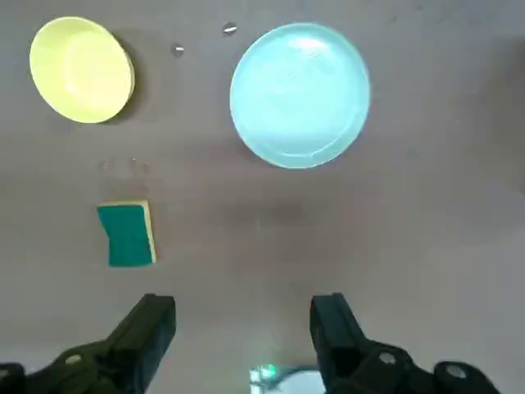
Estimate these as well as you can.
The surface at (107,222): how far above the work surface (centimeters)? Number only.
3.1
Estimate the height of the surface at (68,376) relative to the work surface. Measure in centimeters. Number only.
39.3
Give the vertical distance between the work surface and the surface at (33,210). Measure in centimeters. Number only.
0.0
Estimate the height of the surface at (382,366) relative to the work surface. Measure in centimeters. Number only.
38.9
